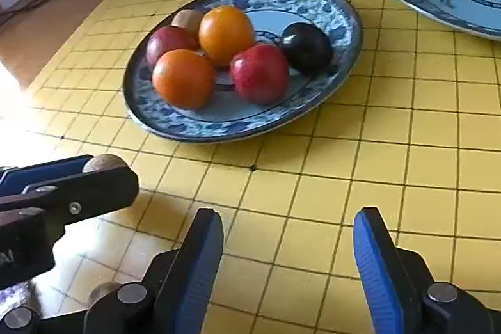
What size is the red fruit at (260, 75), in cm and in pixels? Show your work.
Real size: about 3.0 cm
Edge pixels: (247, 49), (274, 102)
Apparent size = sqrt((274 - 247)^2 + (102 - 49)^2) = 59 px
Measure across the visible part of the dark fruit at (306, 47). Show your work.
Real size: about 2.9 cm
Edge pixels: (293, 23), (320, 71)
Apparent size = sqrt((320 - 293)^2 + (71 - 23)^2) = 55 px
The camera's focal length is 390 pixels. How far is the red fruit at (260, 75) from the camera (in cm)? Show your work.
Depth = focal length * real size / apparent size = 390 * 3.0 / 59 = 19.8 cm
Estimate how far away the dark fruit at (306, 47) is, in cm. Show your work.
Depth = focal length * real size / apparent size = 390 * 2.9 / 55 = 20.6 cm
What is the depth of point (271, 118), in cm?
19.4
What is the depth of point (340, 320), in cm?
13.0
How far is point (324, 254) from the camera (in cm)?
15.0
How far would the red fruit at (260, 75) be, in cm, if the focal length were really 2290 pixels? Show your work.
Depth = focal length * real size / apparent size = 2290 * 3.0 / 59 = 116.4 cm
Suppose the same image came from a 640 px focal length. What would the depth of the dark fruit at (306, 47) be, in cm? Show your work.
Depth = focal length * real size / apparent size = 640 * 2.9 / 55 = 33.7 cm
